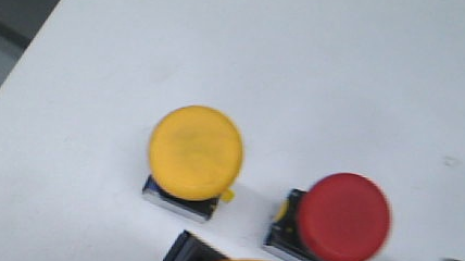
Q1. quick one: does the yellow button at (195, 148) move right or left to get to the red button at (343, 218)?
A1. right

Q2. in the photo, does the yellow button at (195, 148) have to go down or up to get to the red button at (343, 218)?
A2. down

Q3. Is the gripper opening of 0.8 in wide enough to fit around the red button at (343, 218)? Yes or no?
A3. no

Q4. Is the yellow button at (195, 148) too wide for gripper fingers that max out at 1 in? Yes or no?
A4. yes

